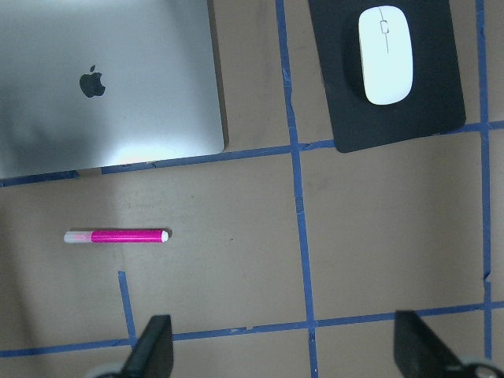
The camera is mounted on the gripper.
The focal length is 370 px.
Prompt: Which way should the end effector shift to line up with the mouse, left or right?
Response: right

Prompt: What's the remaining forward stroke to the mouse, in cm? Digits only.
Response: 28.3

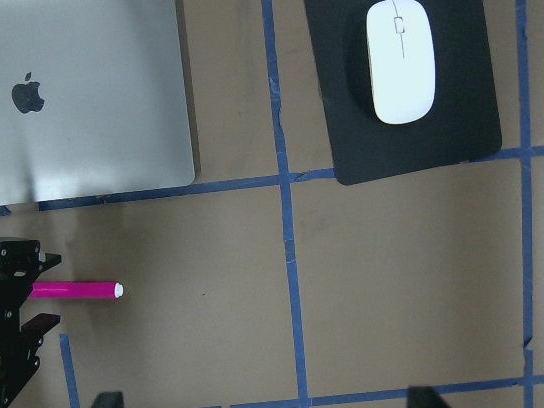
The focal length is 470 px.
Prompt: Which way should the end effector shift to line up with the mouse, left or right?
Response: right

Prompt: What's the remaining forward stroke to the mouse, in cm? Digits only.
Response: 28.3

